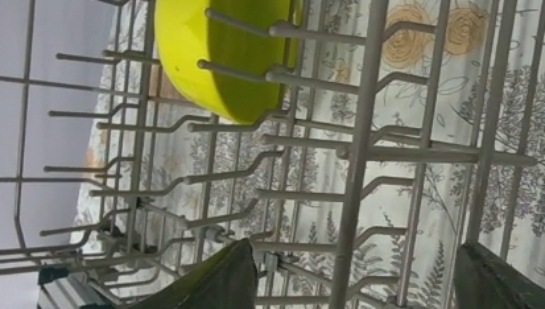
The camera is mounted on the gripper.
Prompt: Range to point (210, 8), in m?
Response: 0.290 m

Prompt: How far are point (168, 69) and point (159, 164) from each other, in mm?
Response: 243 mm

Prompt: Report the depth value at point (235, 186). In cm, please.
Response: 45.6 cm

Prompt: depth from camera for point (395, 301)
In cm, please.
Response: 33.2 cm

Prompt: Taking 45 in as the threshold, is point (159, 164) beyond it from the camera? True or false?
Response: False

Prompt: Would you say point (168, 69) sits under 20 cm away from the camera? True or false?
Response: False

